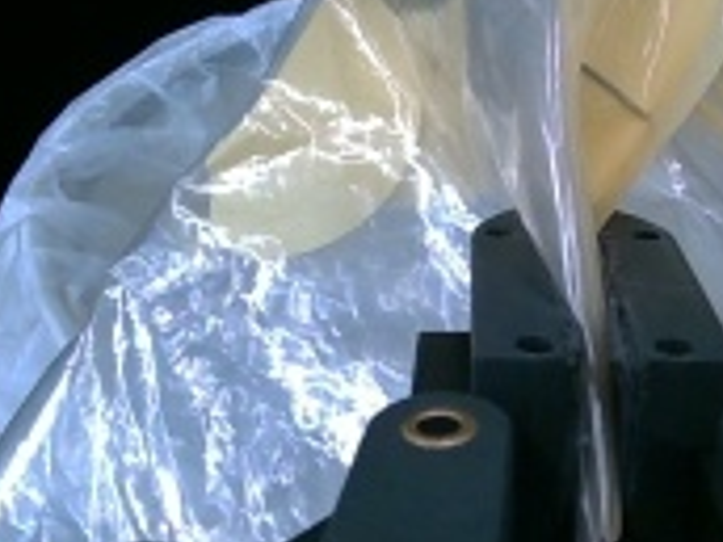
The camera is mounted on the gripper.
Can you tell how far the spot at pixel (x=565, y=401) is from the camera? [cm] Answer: 7.8
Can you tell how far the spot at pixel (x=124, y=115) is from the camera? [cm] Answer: 25.4
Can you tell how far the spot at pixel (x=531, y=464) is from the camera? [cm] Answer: 7.9
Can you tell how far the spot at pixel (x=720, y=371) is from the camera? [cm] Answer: 7.5
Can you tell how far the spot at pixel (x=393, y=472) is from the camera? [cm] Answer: 6.8
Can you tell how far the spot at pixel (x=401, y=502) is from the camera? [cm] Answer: 6.5
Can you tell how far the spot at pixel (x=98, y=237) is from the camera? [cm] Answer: 22.6
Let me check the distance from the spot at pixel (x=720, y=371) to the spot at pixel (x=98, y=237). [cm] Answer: 17.7
